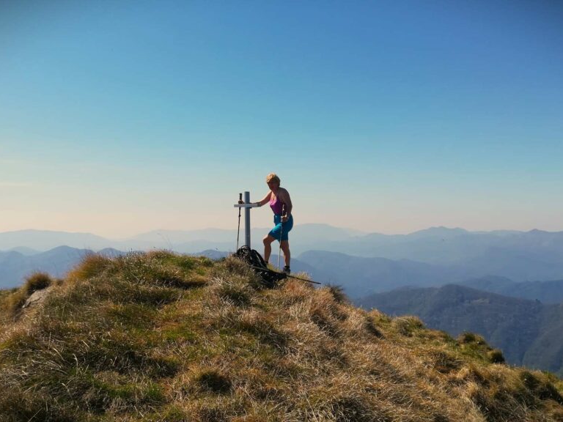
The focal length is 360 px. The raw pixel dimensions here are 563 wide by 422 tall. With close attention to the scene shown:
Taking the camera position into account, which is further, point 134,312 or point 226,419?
point 134,312

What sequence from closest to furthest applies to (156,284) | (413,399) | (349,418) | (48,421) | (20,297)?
(48,421)
(349,418)
(413,399)
(156,284)
(20,297)

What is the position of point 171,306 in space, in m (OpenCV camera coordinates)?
(-2.38, 2.10, 7.77)

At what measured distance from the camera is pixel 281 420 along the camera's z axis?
4621 mm

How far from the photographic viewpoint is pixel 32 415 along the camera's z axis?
13.7ft

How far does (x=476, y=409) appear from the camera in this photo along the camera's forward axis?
7.32m

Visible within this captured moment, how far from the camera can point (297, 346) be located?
22.2 feet

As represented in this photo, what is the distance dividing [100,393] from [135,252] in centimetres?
639

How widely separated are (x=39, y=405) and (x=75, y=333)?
171 centimetres

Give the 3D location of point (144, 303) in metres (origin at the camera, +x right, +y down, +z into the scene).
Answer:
(-2.96, 2.03, 7.73)

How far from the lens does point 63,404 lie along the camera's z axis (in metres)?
4.44

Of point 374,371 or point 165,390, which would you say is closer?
point 165,390

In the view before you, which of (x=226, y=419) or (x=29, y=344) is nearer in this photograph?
(x=226, y=419)

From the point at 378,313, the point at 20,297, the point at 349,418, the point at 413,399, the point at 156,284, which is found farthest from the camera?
the point at 378,313

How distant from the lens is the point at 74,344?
5.57m

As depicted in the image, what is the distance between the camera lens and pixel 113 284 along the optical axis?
8119mm

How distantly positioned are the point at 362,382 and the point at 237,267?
5.34 metres

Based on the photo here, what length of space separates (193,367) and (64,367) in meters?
1.80

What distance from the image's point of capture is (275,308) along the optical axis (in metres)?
8.42

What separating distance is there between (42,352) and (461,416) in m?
7.09

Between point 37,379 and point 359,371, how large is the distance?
505cm

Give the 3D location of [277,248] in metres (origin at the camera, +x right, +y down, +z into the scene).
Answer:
(-0.15, 1.44, 13.31)

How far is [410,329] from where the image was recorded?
501 inches
